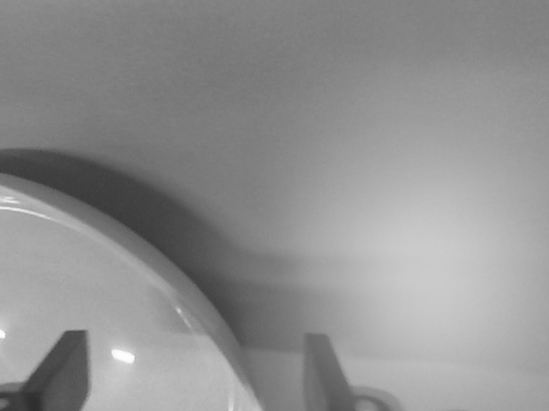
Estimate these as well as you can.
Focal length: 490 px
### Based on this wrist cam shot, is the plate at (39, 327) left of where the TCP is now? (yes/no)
Yes.

